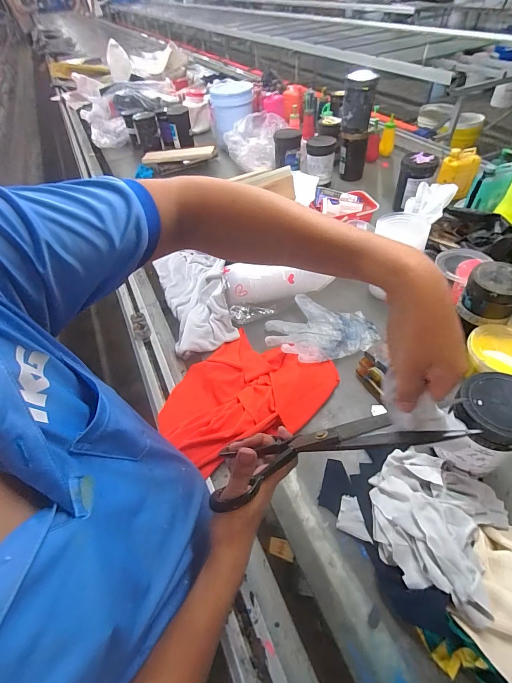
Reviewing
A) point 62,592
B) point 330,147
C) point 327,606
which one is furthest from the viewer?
point 330,147

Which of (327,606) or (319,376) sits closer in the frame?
(327,606)

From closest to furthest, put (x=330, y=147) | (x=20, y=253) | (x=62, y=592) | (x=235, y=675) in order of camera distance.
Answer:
1. (x=62, y=592)
2. (x=20, y=253)
3. (x=235, y=675)
4. (x=330, y=147)

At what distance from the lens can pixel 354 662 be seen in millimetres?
423

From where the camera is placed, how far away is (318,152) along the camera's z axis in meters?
1.396

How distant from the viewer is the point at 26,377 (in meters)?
0.245

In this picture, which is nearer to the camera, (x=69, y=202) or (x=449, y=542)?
(x=69, y=202)

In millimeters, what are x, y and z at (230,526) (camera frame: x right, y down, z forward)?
(-26, 189, 337)

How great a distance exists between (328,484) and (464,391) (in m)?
0.268

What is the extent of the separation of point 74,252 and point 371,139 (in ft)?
4.605

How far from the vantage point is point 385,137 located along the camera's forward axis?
4.481ft

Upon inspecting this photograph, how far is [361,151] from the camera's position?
4.426ft

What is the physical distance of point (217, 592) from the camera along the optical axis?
1.071ft

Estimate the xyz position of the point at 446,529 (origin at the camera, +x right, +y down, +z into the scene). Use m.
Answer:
(0.276, 0.272, 0.476)

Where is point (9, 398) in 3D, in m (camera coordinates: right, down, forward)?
(-0.151, 0.035, 0.202)

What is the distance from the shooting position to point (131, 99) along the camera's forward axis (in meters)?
1.686

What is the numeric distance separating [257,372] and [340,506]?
0.296m

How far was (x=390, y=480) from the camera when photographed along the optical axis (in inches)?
21.39

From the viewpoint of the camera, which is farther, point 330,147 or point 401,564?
point 330,147

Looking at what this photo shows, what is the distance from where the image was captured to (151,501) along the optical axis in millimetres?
339

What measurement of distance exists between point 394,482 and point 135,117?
6.651 feet

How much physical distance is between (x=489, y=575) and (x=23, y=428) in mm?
565

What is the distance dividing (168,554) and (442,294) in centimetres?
35.7
